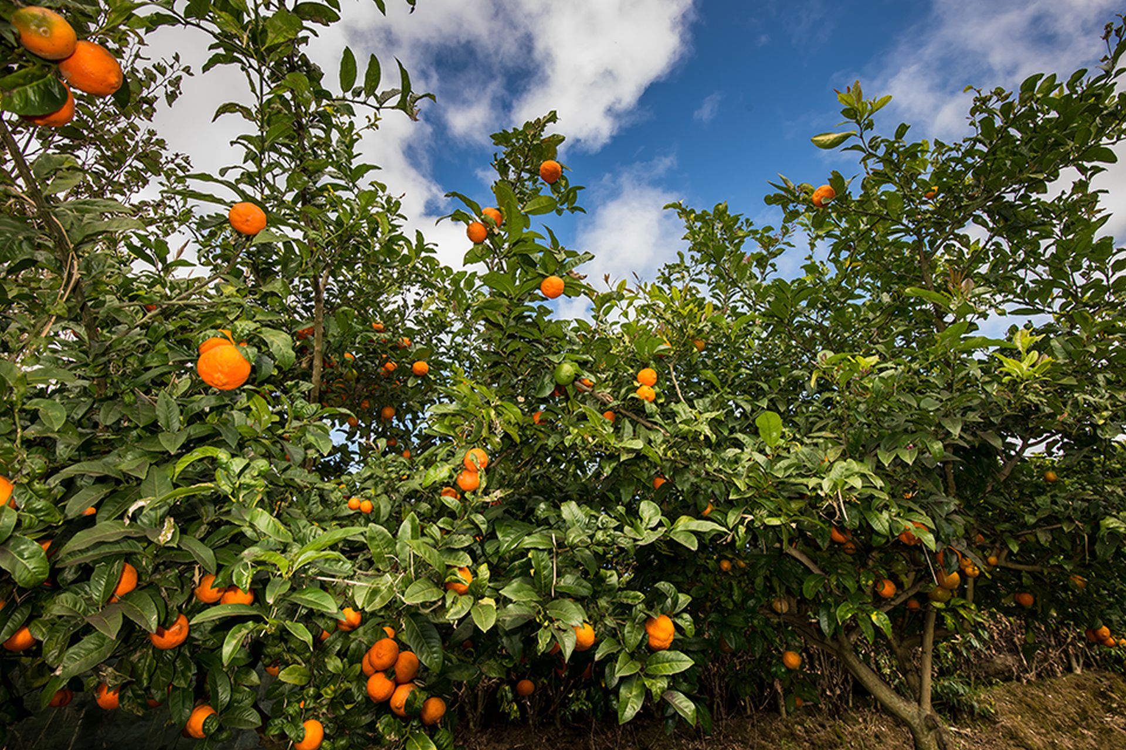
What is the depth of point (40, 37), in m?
0.709
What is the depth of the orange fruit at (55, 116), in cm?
85.5
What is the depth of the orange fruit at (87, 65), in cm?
80.6
